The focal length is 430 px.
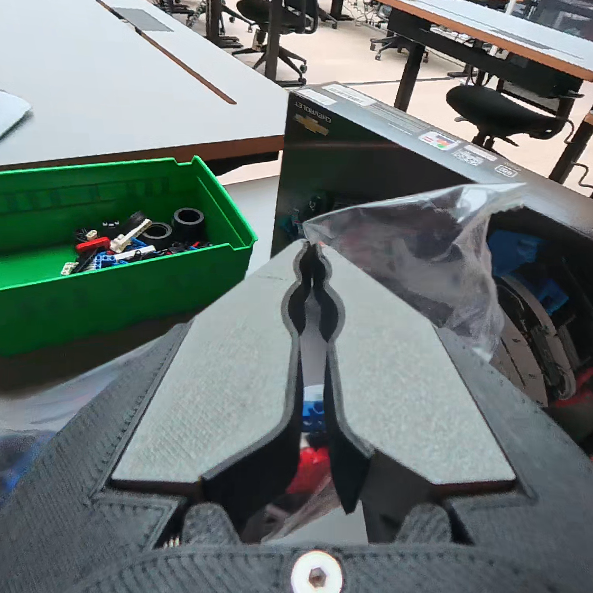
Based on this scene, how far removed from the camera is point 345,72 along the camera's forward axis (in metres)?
3.95

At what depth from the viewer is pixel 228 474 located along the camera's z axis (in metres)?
0.07

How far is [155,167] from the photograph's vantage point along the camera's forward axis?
59.3cm

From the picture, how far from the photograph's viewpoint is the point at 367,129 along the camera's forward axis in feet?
1.21

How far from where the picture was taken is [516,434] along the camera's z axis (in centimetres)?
7.1

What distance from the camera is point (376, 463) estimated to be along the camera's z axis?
0.07m

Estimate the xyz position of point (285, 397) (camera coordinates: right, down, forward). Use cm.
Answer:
(-0.2, 1.8, 7.9)

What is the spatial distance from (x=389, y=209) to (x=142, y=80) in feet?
2.92

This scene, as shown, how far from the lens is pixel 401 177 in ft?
1.21

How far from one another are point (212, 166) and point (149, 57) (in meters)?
0.44

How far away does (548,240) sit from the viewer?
305 mm

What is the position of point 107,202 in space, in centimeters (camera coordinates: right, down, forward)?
(-25.6, -12.9, 59.2)

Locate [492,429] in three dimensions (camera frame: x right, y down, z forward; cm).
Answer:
(3.4, 2.3, 7.2)

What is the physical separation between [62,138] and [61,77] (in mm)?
267

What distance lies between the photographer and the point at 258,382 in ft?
0.27

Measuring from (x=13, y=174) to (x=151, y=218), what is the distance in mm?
174
